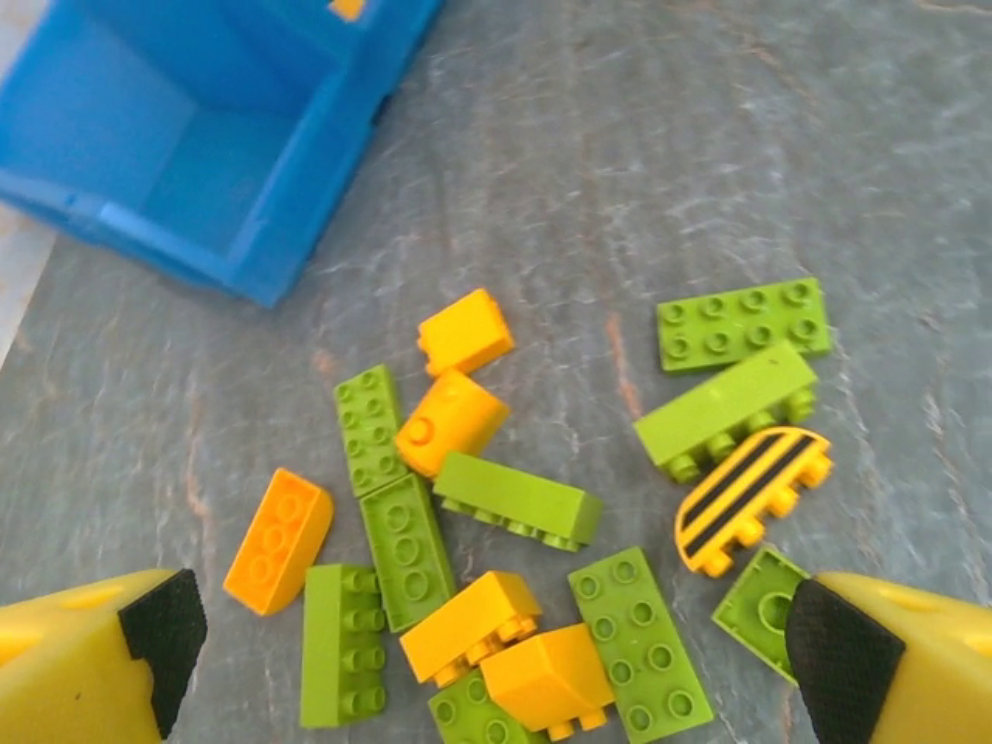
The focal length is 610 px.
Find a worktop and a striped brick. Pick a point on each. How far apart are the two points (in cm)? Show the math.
Worktop: at (867, 141), depth ~ 26.2 cm
Striped brick: at (757, 493), depth ~ 20.7 cm
Offset across the image ~ 15.9 cm
Depth offset = 26.2 - 20.7 = 5.5 cm
Straight-line distance = sqrt(offset across the image**2 + depth offset**2) = sqrt(15.9**2 + 5.5**2) = 16.8 cm
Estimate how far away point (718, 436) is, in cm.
22.0
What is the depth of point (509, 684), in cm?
21.6
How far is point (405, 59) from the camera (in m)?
0.384
